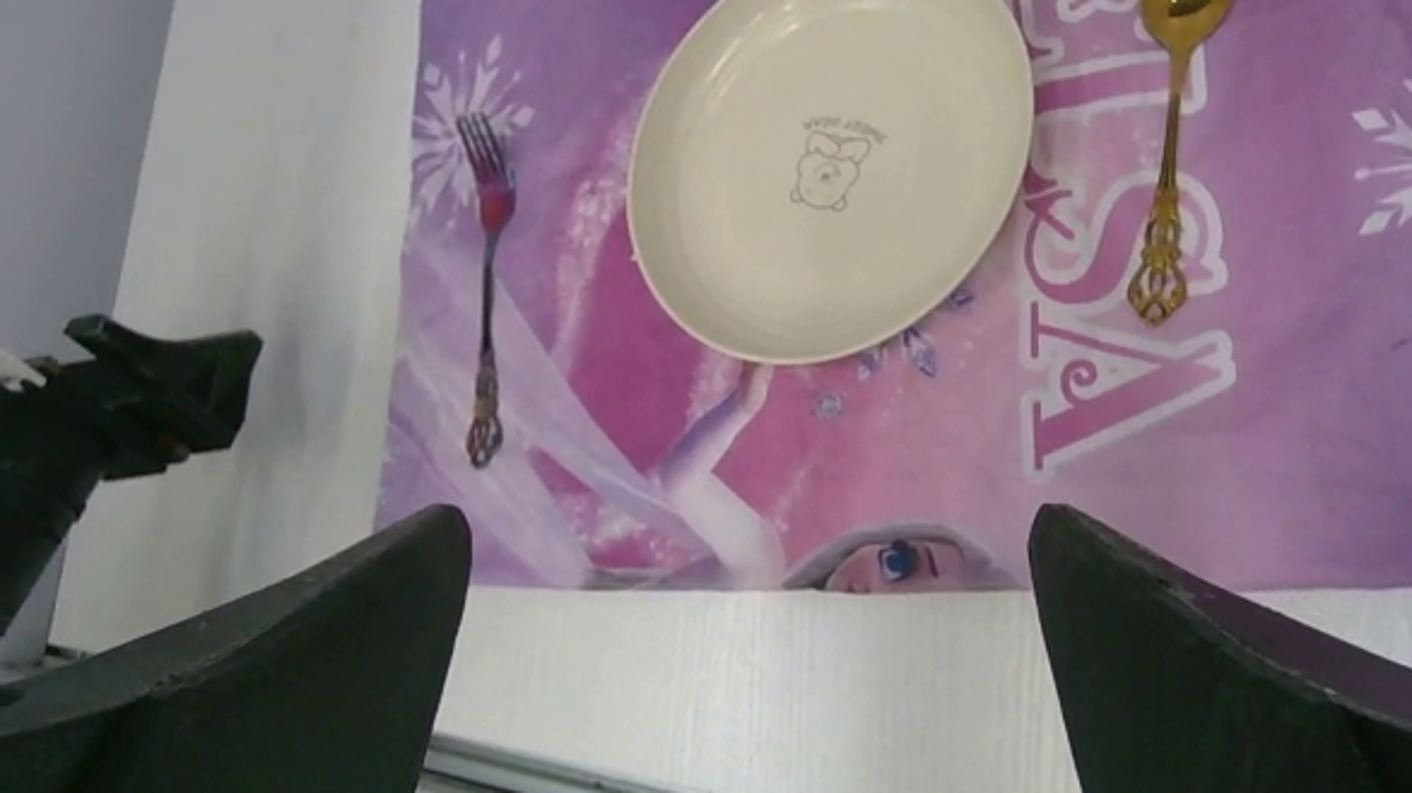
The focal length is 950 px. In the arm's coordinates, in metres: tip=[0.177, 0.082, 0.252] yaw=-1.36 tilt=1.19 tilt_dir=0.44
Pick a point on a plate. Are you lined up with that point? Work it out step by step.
Plate: pixel (832, 145)
Spot straight below the gripper: (1072, 594)
Error right in the picture ≈ -0.089 m
Error up in the picture ≈ 0.204 m
Picture right, in the arm's axes = (cos(yaw), sin(yaw)) = (cos(-1.36), sin(-1.36)) = (0.209, -0.978)
Picture up, in the arm's axes = (-sin(yaw), cos(yaw)) = (0.978, 0.209)
Move = error right · picture right + error up · picture up = -0.089 · (0.209, -0.978) + 0.204 · (0.978, 0.209) = (0.181, 0.130) m
Target = tip + move = (0.177, 0.082) + (0.181, 0.130) = (0.358, 0.212) m
Distance to move = √(0.181² + 0.130²) = 0.223 m
Lined up (within 0.02 m)? 0.223 ≥ 0.02, so no
